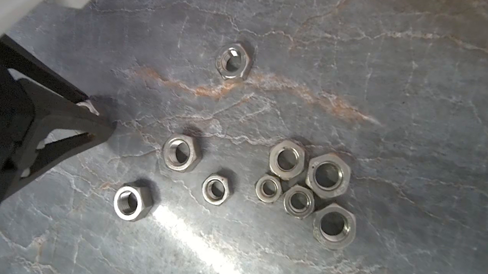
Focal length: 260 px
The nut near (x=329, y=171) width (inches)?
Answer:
around 0.9in
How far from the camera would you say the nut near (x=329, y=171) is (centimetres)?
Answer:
around 15.7cm
